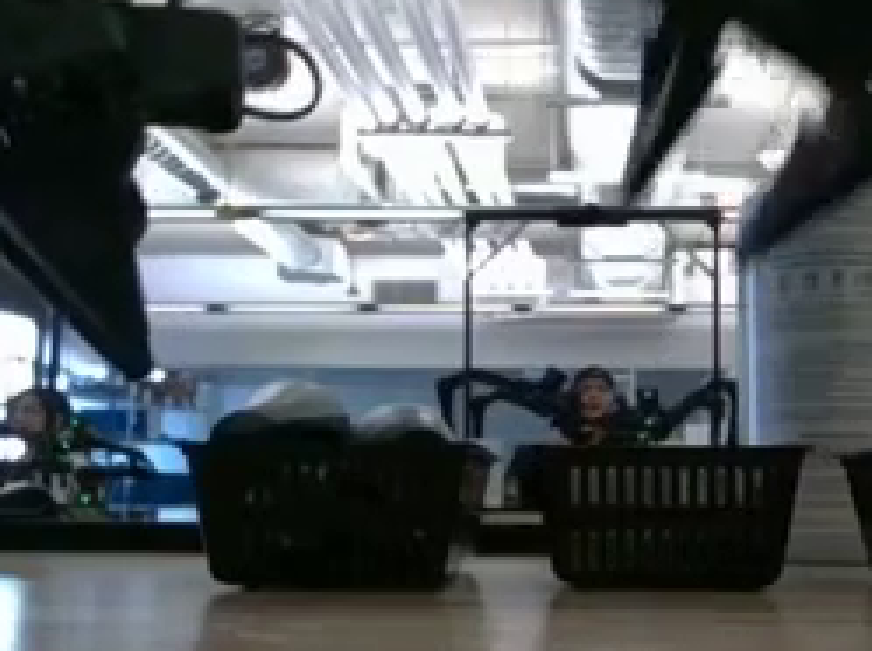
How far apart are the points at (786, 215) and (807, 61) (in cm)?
6.2
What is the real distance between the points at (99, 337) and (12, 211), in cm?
7.8
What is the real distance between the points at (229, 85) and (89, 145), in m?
0.074
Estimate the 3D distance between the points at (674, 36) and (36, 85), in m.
0.215
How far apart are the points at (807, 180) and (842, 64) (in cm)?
4.8
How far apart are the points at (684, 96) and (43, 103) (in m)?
0.221
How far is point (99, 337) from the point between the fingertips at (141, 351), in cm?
3.2
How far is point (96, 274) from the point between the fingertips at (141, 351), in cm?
4.2
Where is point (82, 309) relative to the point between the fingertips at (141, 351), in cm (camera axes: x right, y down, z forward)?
-3.2, -1.7, 2.2
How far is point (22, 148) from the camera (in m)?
0.375
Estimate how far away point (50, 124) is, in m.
0.378
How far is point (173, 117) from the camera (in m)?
0.472
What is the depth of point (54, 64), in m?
0.352
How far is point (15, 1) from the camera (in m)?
0.351
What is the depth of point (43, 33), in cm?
35.2
